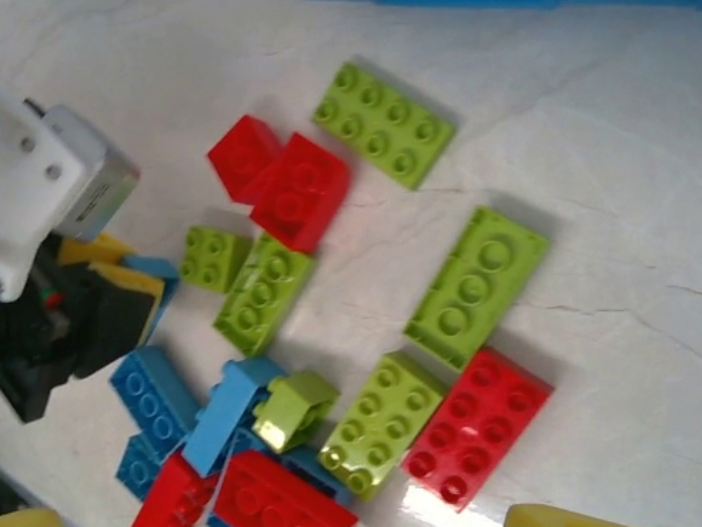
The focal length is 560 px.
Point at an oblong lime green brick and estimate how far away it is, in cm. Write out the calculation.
Location: (400, 397)
Opposite edges: (340, 480), (420, 367)
Span in pixels = √((420 - 340)² + (480 - 367)²) = 138 px
Actual span ≈ 6.6 cm
Distance from the camera = focal length × actual span / span in pixels = 560 × 6.6 / 138 = 26.8 cm
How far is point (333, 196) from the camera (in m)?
0.26
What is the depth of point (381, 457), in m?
0.25
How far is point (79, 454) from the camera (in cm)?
40.1
